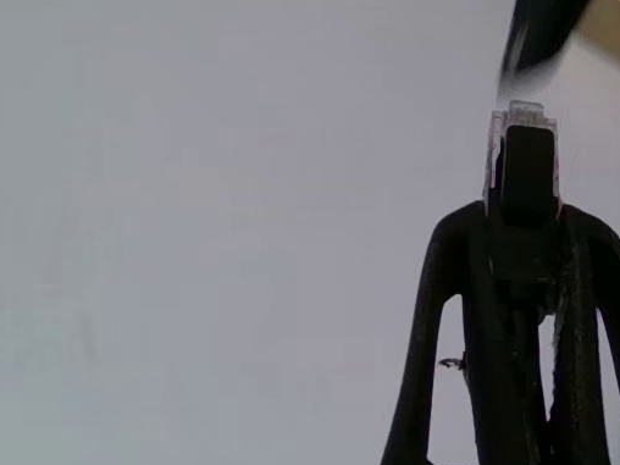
<question>what is distance of point 415,88 to the camera
In mm, please. Tell me briefly.</question>
<answer>About 557 millimetres from the camera.</answer>
<question>What depth does the camera see point 175,115 at in mm? Tell me briefly.</question>
<answer>481 millimetres.</answer>
<question>quick q: point 316,178 under 200 millimetres from the cam? Reply YES or NO.</question>
<answer>NO</answer>
<question>How far off is point 150,352 from point 175,115 in mm? Tell me briefly.</question>
<answer>It comes to 142 millimetres.</answer>
<question>how much further back is point 250,88 compared to point 45,194
In mm, please. Tell me briefly.</question>
<answer>It's 73 millimetres deeper.</answer>
<question>Distance, point 316,178 to point 250,88 in mm? Tell me briefly.</question>
<answer>About 69 millimetres apart.</answer>
